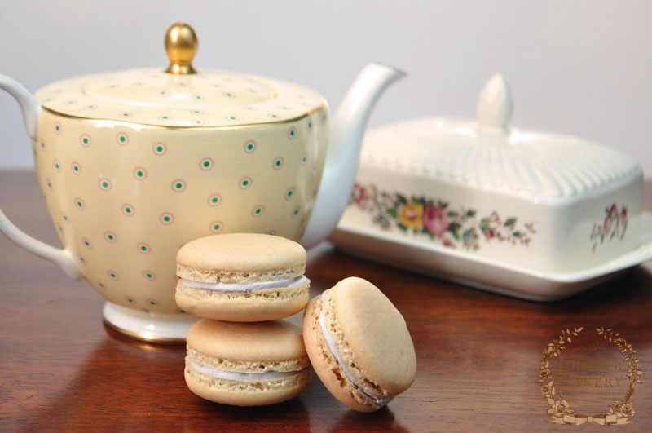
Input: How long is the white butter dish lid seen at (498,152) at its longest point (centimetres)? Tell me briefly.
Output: I'd say 14.2 centimeters.
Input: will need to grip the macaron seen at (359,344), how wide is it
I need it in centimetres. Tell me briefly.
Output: 4.9 centimeters or so.
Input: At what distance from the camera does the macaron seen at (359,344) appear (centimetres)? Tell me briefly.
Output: I'd say 46.1 centimeters.
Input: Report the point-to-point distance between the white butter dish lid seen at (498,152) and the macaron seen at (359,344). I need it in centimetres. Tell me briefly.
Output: ~20.0 centimeters
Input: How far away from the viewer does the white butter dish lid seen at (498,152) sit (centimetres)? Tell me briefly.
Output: Close to 62.8 centimeters.
